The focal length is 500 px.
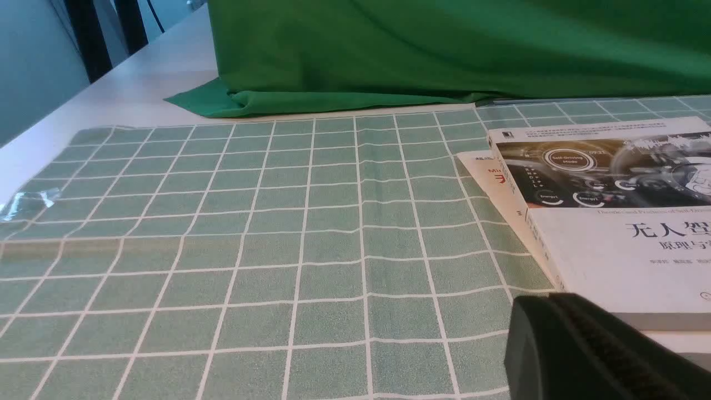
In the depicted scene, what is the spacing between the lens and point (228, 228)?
386 millimetres

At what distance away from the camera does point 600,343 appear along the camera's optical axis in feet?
0.309

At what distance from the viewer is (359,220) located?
0.389 meters

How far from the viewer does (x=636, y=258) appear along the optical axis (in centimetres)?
28.8

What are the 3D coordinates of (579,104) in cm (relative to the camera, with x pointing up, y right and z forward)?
(11.7, 25.5, 58.1)

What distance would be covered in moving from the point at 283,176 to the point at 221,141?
103 millimetres

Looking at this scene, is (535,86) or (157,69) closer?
(535,86)

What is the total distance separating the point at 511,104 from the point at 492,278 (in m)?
0.328

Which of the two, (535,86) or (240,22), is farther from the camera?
(535,86)

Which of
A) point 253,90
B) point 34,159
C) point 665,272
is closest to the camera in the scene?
point 665,272

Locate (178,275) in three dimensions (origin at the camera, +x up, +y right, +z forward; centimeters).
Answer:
(-4.7, -12.2, 34.0)

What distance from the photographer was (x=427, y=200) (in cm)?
40.9

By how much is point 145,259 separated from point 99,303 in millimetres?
45

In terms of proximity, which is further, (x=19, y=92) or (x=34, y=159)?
(x=19, y=92)

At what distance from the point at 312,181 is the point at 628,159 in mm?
252

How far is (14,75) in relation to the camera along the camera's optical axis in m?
1.358

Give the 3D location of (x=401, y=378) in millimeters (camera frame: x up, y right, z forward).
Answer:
(-89, 23, 261)

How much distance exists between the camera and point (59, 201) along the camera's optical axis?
425 mm

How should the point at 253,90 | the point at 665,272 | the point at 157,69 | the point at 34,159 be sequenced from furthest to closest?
the point at 157,69, the point at 253,90, the point at 34,159, the point at 665,272

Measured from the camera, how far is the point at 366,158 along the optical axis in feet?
1.577

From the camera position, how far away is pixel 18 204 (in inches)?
16.65

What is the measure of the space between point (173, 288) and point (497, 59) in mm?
426

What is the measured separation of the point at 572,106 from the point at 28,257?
548 mm
